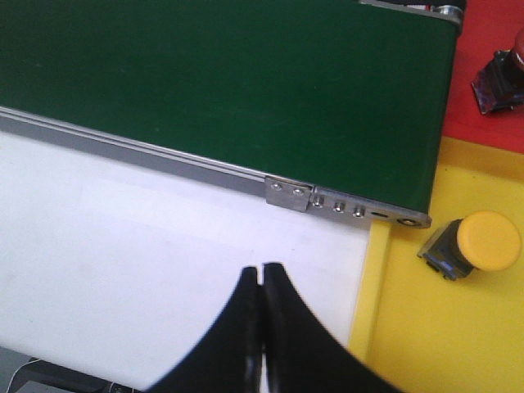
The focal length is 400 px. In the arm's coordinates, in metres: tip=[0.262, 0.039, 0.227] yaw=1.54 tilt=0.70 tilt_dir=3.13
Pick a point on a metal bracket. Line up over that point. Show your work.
Metal bracket: at (288, 194)
Where the gripper would land: (273, 318)
Gap right in the image ~ 0.013 m
Gap up in the image ~ 0.083 m
Image right, in the arm's axes = (cos(yaw), sin(yaw)) = (cos(1.54), sin(1.54)) = (0.031, 1.000)
Image up, in the arm's axes = (-sin(yaw), cos(yaw)) = (-1.000, 0.031)
Move = gap right * image right + gap up * image up = 0.013 * (0.031, 1.000) + 0.083 * (-1.000, 0.031) = (-0.083, 0.016) m
New position = tip + move = (0.262, 0.039) + (-0.083, 0.016) = (0.179, 0.055) m
Distance to move = sqrt((-0.083)**2 + 0.016**2) = 0.085 m
Lined up before moving (within 0.02 m)? 0.085 >= 0.02, so no
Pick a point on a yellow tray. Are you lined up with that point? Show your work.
Yellow tray: at (431, 333)
Where the gripper would land: (273, 318)
Gap right in the image ~ 0.118 m
Gap up in the image ~ -0.013 m
Image right, in the arm's axes = (cos(yaw), sin(yaw)) = (cos(1.54), sin(1.54)) = (0.031, 1.000)
Image up, in the arm's axes = (-sin(yaw), cos(yaw)) = (-1.000, 0.031)
Move = gap right * image right + gap up * image up = 0.118 * (0.031, 1.000) + (-0.013) * (-1.000, 0.031) = (0.017, 0.118) m
New position = tip + move = (0.262, 0.039) + (0.017, 0.118) = (0.279, 0.157) m
Distance to move = sqrt(0.017**2 + 0.118**2) = 0.119 m
Lined up (within 0.02 m)? 0.119 >= 0.02, so no
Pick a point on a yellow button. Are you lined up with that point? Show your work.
Yellow button: at (488, 237)
Where the gripper would land: (273, 318)
Gap right in the image ~ 0.136 m
Gap up in the image ~ 0.043 m
Image right, in the arm's axes = (cos(yaw), sin(yaw)) = (cos(1.54), sin(1.54)) = (0.031, 1.000)
Image up, in the arm's axes = (-sin(yaw), cos(yaw)) = (-1.000, 0.031)
Move = gap right * image right + gap up * image up = 0.136 * (0.031, 1.000) + 0.043 * (-1.000, 0.031) = (-0.039, 0.137) m
New position = tip + move = (0.262, 0.039) + (-0.039, 0.137) = (0.223, 0.176) m
Distance to move = sqrt((-0.039)**2 + 0.137**2) = 0.142 m
Lined up (within 0.02 m)? 0.142 >= 0.02, so no
